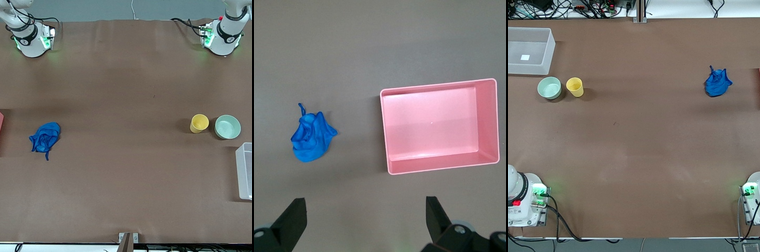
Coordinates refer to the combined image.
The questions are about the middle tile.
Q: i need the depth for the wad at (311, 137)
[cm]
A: 62.8 centimeters.
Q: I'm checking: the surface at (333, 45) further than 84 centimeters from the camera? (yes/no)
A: No.
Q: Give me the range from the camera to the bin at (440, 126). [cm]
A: 65.8 centimeters.
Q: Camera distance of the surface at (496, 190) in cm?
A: 68.9 centimeters.
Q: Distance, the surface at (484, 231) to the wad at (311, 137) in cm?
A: 67.4 centimeters.
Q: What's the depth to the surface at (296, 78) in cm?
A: 64.0 centimeters.
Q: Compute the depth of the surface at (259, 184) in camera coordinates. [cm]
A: 67.6 centimeters.
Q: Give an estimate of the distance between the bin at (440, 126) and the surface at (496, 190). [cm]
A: 30.1 centimeters.
